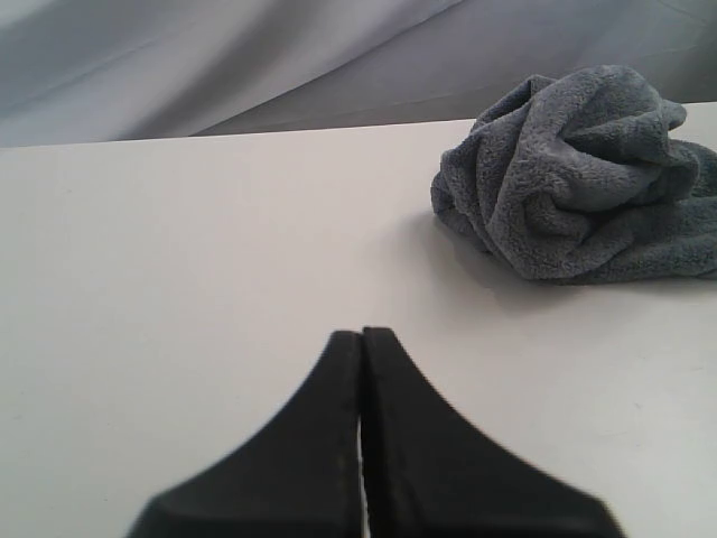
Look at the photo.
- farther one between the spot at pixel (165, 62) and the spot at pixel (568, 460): the spot at pixel (165, 62)
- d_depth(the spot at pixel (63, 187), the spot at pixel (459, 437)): 18.3 inches
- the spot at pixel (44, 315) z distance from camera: 15.7 inches
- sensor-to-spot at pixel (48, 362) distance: 14.2 inches
